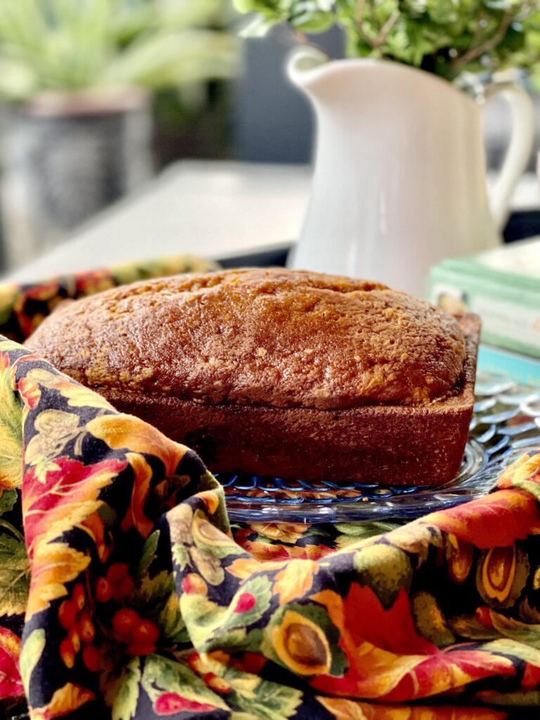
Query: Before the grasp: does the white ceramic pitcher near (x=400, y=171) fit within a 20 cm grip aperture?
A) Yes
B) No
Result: A) Yes
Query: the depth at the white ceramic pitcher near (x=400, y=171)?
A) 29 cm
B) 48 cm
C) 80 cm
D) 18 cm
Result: C) 80 cm
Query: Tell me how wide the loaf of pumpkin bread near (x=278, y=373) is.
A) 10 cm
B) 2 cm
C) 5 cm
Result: A) 10 cm
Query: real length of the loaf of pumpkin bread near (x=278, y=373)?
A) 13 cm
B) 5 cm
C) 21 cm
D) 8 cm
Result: C) 21 cm
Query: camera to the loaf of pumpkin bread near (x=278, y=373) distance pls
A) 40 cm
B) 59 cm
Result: B) 59 cm
